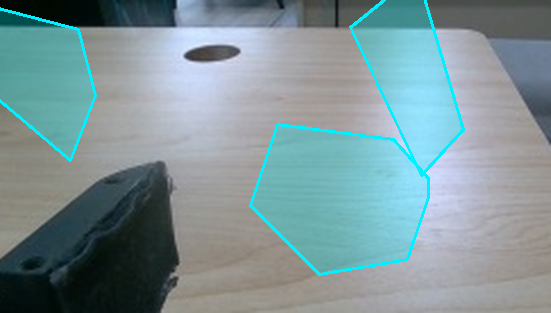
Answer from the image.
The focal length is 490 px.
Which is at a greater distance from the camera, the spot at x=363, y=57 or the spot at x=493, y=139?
The spot at x=363, y=57.
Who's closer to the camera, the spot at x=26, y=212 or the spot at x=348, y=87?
The spot at x=26, y=212.
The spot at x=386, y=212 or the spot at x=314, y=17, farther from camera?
The spot at x=314, y=17.
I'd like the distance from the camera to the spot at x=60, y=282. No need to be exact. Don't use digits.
Six centimetres.
